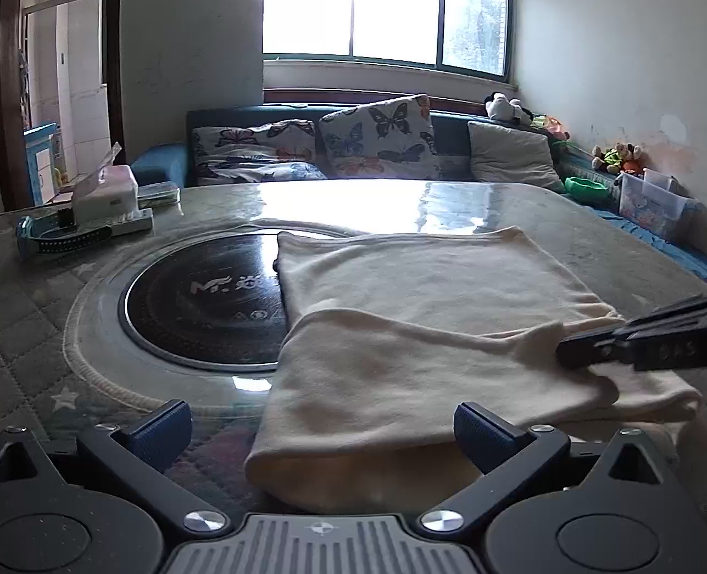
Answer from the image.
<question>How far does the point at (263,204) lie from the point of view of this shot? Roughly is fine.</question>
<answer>around 21 inches</answer>
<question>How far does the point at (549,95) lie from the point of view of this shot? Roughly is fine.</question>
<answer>around 102 inches</answer>
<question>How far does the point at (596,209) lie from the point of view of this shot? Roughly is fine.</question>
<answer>around 77 inches</answer>
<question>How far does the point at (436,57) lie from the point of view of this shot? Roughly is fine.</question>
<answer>around 109 inches</answer>
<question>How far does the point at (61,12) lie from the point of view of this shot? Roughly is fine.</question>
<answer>around 101 inches</answer>
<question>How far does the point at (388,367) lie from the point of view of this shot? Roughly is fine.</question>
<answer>around 9 inches</answer>
